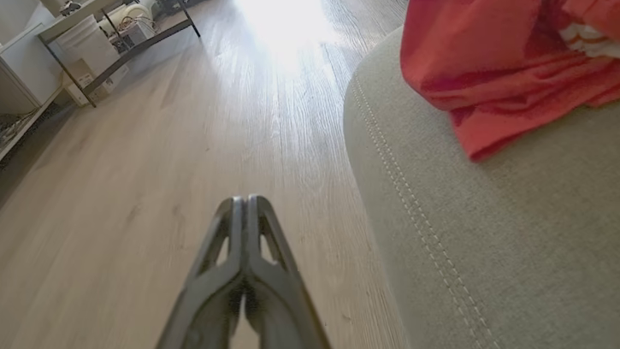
i need the depth for point (478, 60)
Answer in centimetres. Format: JSON
Answer:
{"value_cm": 25.5}
What distance separates point (324, 225) from point (109, 23)? Answer in centimetres. Format: JSON
Answer:
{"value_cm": 234.7}
Is point (273, 121) in front of point (236, 14), as seen from the camera? Format: JSON
Answer:
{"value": true}
